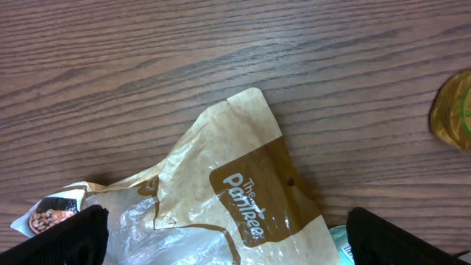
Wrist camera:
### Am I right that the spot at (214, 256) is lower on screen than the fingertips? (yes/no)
Yes.

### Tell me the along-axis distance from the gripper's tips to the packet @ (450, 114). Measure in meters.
0.09 meters.

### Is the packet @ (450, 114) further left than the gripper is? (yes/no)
No.

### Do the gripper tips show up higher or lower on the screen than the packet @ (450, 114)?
Lower.

